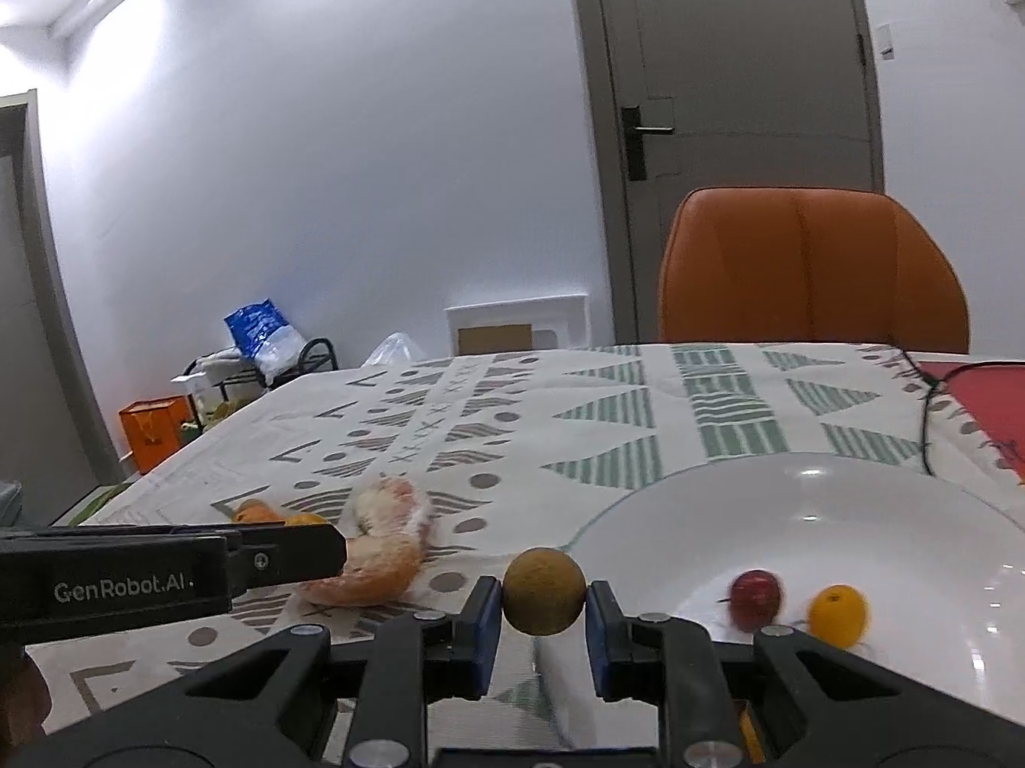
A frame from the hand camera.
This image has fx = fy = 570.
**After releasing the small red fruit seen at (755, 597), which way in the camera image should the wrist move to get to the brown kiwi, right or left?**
left

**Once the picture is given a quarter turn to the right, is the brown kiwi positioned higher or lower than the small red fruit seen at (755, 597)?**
higher

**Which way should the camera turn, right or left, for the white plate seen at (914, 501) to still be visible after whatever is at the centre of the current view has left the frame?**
right

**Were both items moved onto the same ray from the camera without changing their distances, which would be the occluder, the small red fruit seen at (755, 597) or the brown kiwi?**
the brown kiwi

